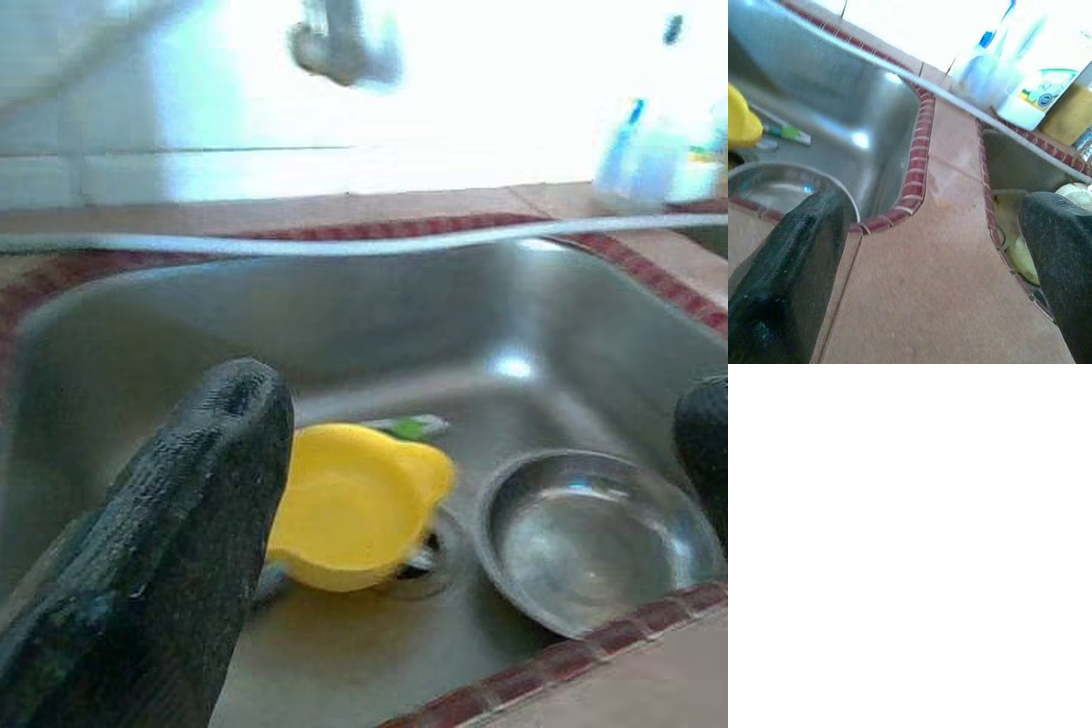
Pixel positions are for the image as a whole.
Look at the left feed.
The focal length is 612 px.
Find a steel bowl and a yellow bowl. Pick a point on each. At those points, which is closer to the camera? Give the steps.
Steel bowl: at (596, 534), depth ≈ 43.4 cm
Yellow bowl: at (346, 504), depth ≈ 37.7 cm
Depths: 37.7 < 43.4
Closer to the camera: yellow bowl
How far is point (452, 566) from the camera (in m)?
0.41
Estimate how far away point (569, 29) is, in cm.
50.8
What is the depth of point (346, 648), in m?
0.35
